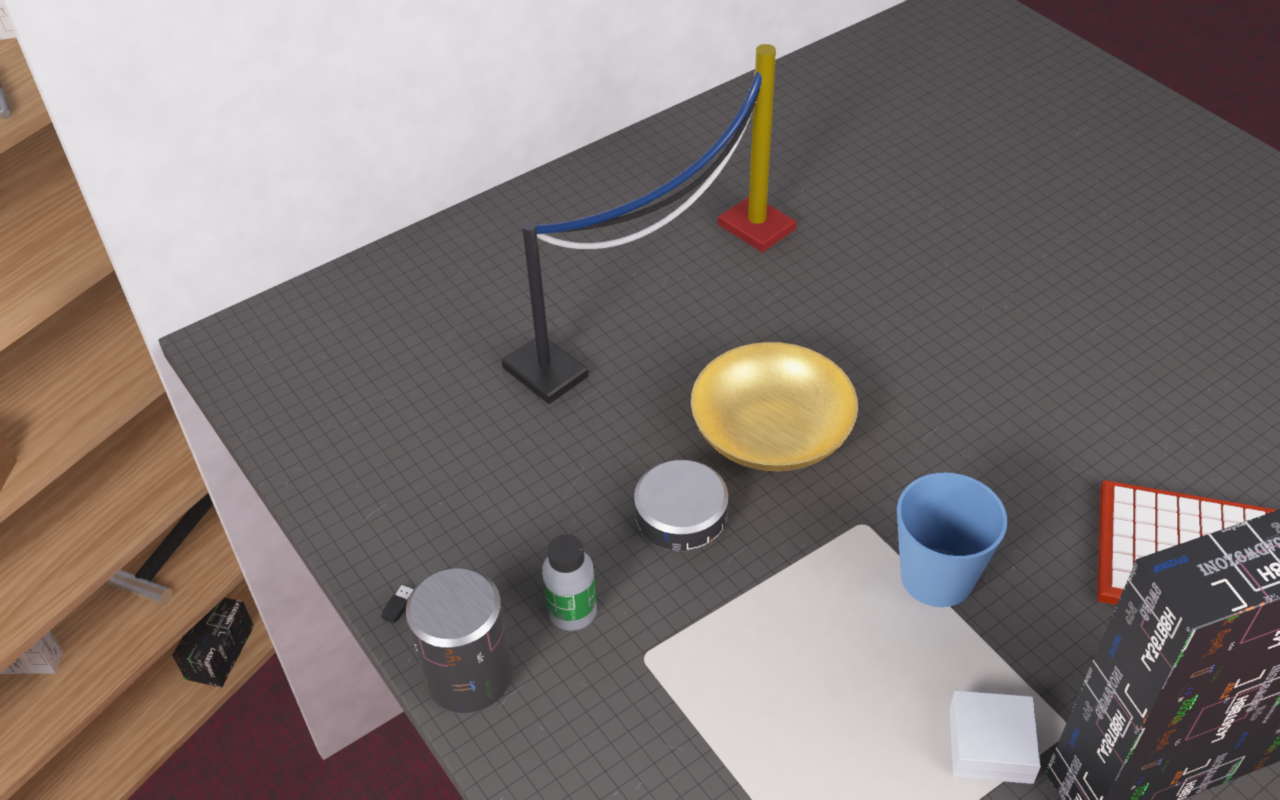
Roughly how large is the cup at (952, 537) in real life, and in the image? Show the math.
Real size ≈ 11.3 cm
Edge pixels: (952, 473), (952, 605)
Size in pixels = 605 − 473 = 132 px
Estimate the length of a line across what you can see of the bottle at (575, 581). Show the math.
Real size ≈ 4.1 cm
Edge pixels: (544, 585), (593, 579)
Size in pixels = √((593 − 544)² + (585 − 579)²) = 49 px
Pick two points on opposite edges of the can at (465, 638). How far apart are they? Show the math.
Real size ≈ 7.1 cm
Edge pixels: (416, 651), (505, 629)
Size in pixels = √((505 − 416)² + (651 − 629)²) = 92 px
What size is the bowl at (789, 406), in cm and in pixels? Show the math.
Real size ≈ 15.9 cm
Edge pixels: (691, 406), (857, 406)
Size in pixels = 857 − 691 = 166 px
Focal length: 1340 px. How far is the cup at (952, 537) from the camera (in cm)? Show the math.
Depth = focal length × real size ÷ size in pixels = 1340 × 11.3 ÷ 132 = 114.7 cm
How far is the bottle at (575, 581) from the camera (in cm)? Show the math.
Depth = focal length × real size ÷ size in pixels = 1340 × 4.1 ÷ 49 = 112.1 cm
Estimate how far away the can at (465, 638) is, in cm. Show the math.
Depth = focal length × real size ÷ size in pixels = 1340 × 7.1 ÷ 92 = 103.4 cm
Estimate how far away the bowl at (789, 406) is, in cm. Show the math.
Depth = focal length × real size ÷ size in pixels = 1340 × 15.9 ÷ 166 = 128.3 cm
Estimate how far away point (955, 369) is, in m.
1.354
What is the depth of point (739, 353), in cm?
132.6
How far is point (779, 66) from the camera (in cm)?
171.9
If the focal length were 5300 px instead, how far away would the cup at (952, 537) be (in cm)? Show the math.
Depth = focal length × real size ÷ size in pixels = 5300 × 11.3 ÷ 132 = 453.7 cm
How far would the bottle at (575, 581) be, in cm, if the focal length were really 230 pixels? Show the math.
Depth = focal length × real size ÷ size in pixels = 230 × 4.1 ÷ 49 = 19.2 cm
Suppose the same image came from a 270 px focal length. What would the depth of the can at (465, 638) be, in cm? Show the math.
Depth = focal length × real size ÷ size in pixels = 270 × 7.1 ÷ 92 = 20.8 cm
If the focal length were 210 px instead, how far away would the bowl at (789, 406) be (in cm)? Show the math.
Depth = focal length × real size ÷ size in pixels = 210 × 15.9 ÷ 166 = 20.1 cm
